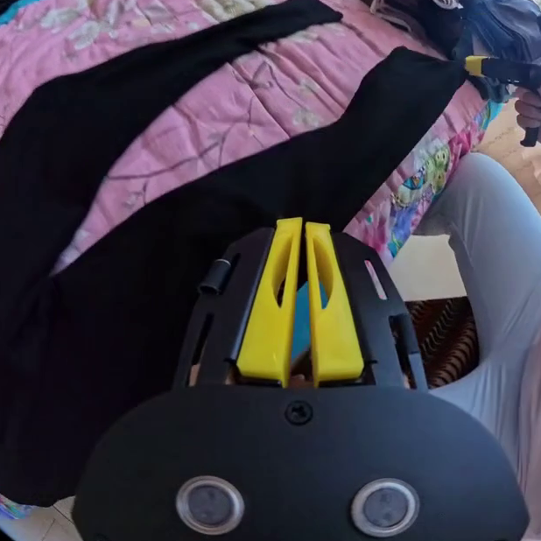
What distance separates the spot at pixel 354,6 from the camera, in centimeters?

approximately 43.1 centimeters

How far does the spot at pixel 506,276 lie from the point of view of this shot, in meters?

approximately 0.314 meters

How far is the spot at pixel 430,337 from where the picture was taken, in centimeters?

approximately 46.5 centimeters

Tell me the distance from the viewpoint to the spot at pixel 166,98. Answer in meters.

approximately 0.264 meters

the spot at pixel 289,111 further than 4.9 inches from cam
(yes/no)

yes

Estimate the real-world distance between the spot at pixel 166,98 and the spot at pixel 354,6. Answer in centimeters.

approximately 70.9 centimeters

